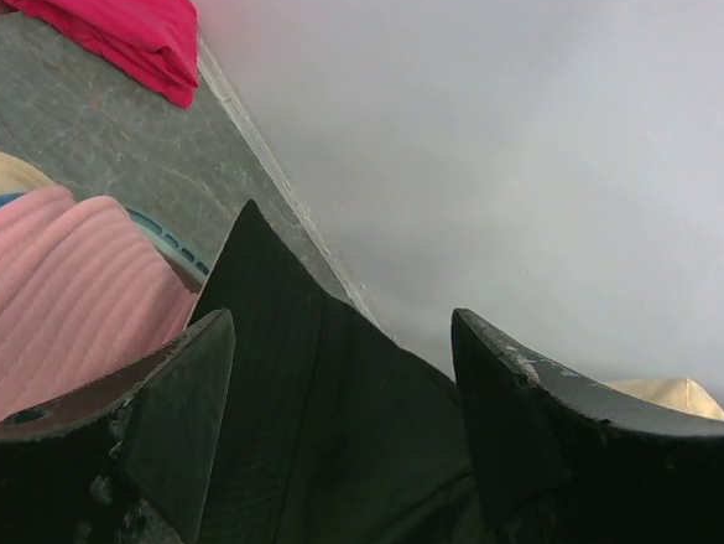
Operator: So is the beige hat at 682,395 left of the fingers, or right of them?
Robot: right
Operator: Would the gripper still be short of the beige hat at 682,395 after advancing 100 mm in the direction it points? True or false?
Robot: False.
